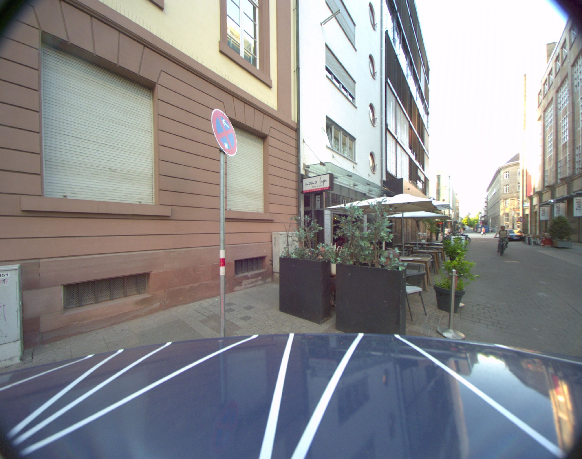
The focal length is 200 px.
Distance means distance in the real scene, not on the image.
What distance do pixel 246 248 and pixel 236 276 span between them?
0.71 meters

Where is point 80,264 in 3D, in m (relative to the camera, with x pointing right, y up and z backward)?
(-3.01, -0.46, -2.90)

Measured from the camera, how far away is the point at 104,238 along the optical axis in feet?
10.2

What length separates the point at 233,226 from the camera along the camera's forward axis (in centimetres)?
483

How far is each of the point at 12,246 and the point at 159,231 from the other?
156 centimetres

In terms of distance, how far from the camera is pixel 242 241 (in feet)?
16.4

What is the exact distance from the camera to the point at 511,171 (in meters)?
53.8

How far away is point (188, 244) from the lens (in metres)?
4.04

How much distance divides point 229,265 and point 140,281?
1682 millimetres

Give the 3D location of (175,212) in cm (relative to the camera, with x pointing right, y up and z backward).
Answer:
(-220, 37, -387)

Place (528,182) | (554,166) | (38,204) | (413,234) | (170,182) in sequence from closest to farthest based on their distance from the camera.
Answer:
(38,204) → (170,182) → (413,234) → (554,166) → (528,182)

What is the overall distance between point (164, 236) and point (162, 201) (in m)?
0.63

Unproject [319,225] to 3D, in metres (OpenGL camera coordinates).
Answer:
(1.26, 0.28, -9.42)

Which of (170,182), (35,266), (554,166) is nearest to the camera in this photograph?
(35,266)

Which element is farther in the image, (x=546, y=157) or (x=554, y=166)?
(x=546, y=157)

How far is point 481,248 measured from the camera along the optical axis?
17.2 m

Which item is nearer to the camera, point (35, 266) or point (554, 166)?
point (35, 266)

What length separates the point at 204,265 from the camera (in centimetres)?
423

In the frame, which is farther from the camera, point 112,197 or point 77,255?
point 112,197

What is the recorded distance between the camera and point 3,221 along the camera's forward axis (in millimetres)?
2425

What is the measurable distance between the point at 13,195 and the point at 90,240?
2.84ft

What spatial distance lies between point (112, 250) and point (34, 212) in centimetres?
92

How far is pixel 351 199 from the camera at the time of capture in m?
9.79
